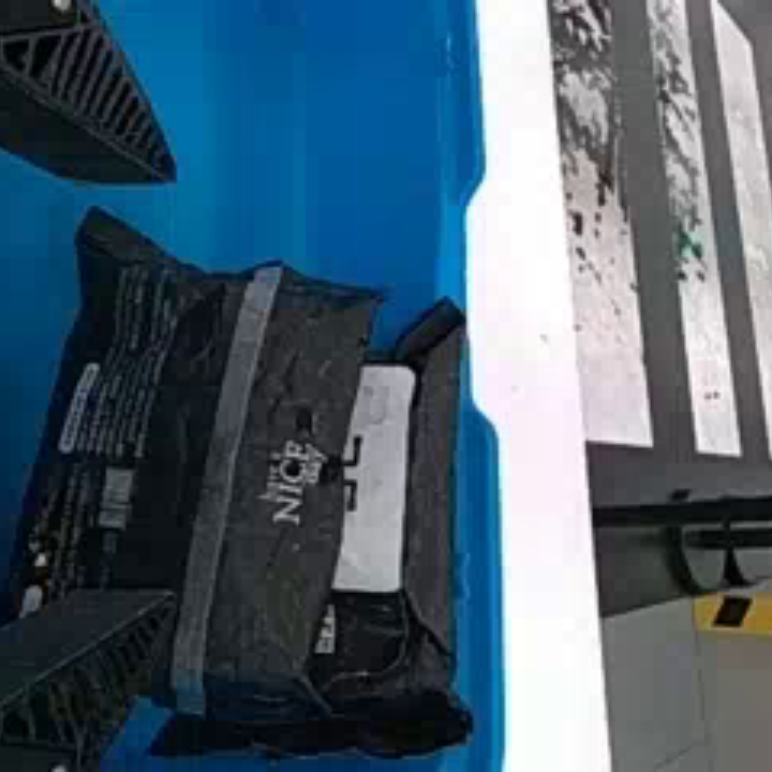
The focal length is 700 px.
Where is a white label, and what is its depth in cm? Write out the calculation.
Pixel: (377, 480)
Opposite edges: (366, 589), (382, 364)
Apparent size = √((382 − 366)² + (589 − 364)²) = 226 px
Physical size ≈ 6.3 cm
Distance from the camera = focal length × physical size / apparent size = 700 × 6.3 / 226 = 19.5 cm
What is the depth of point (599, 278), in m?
2.079
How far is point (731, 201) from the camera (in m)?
3.079
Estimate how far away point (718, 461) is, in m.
2.505
